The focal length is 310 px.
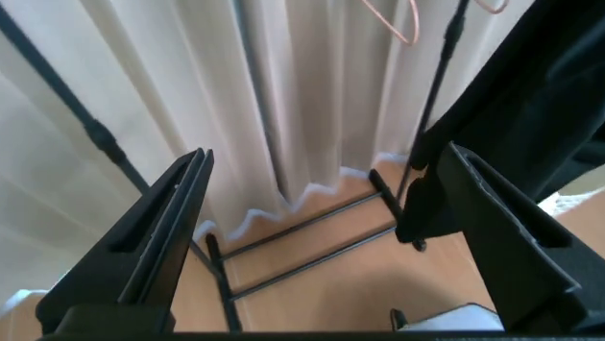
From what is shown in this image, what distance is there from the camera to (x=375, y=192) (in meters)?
1.383

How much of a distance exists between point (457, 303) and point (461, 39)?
2.983 feet

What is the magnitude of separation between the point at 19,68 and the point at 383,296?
1.190m

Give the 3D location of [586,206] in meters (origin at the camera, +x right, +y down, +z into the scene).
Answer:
(1.168, 0.147, 1.285)

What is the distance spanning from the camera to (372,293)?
114.8 centimetres

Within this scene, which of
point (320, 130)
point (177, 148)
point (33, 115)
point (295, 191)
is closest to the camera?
point (33, 115)

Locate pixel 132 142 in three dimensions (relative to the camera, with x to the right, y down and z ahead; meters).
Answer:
(-0.451, -0.074, 0.827)

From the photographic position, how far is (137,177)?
0.630m

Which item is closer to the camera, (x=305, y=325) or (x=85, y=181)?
(x=85, y=181)

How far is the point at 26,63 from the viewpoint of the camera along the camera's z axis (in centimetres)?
60.0

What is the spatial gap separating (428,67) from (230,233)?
983 millimetres

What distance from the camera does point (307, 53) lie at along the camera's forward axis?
32.84 inches

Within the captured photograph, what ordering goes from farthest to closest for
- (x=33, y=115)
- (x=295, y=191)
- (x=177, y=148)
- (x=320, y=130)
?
1. (x=295, y=191)
2. (x=320, y=130)
3. (x=177, y=148)
4. (x=33, y=115)

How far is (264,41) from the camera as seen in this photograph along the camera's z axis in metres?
0.713

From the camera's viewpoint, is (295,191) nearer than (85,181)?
No

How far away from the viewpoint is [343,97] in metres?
1.072

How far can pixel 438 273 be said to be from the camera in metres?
1.173

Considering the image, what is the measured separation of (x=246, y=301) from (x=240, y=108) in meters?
0.724

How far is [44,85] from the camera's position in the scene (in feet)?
2.079

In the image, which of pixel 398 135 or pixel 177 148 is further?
pixel 398 135

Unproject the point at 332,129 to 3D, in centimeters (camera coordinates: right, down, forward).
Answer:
(10.2, -14.0, 106.3)

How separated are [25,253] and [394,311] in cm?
120.5

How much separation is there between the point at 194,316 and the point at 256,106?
815mm
